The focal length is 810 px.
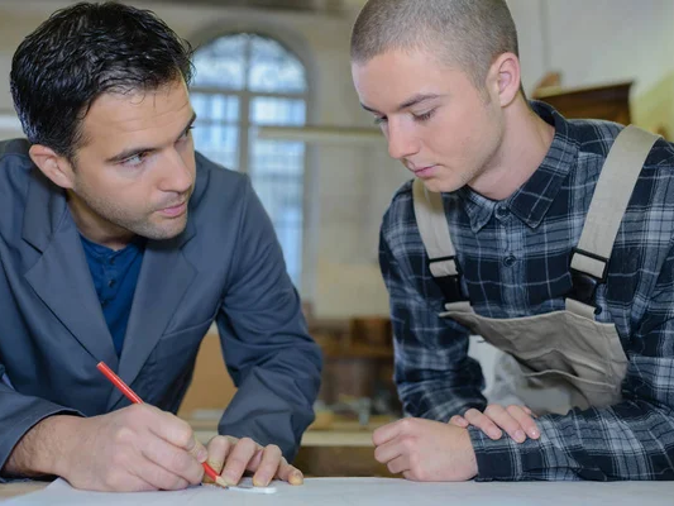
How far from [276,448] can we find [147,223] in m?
0.59

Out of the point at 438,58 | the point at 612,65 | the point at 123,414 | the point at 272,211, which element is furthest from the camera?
the point at 272,211

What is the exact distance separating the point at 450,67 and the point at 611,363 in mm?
693

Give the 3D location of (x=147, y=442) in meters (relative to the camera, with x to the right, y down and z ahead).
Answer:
(-0.29, 0.29, 1.24)

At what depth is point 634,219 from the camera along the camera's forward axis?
1.55m

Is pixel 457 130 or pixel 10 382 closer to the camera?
pixel 457 130

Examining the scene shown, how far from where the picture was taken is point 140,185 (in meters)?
1.67

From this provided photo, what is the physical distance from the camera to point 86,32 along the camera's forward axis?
163 centimetres

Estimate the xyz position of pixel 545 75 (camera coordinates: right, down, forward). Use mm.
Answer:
(1429, -1217, 5548)

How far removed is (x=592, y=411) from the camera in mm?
1497

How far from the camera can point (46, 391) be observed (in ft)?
5.94

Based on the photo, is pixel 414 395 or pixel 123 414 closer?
pixel 123 414

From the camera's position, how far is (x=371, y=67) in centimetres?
154

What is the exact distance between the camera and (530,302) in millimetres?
1727

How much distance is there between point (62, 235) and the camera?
175cm

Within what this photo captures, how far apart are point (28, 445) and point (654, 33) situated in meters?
3.55

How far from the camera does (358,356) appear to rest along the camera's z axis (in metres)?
8.25

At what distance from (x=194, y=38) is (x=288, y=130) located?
5.28 meters

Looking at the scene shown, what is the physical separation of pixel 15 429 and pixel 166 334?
0.45 m

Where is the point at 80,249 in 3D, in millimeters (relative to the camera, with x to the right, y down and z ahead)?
(-562, -7, 1756)

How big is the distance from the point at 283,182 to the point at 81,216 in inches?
338

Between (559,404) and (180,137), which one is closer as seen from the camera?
(180,137)

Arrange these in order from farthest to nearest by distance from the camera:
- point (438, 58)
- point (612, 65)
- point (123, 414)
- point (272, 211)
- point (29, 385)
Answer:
point (272, 211) → point (612, 65) → point (29, 385) → point (438, 58) → point (123, 414)
